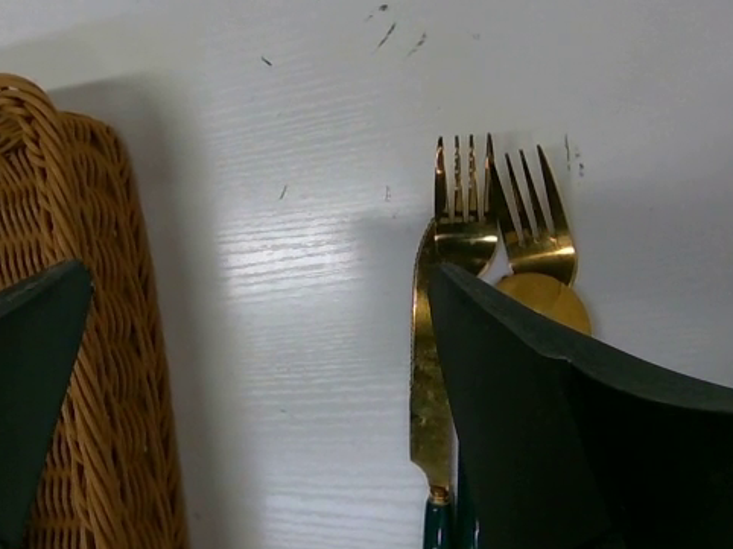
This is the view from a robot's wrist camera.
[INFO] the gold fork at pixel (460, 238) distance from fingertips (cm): 12
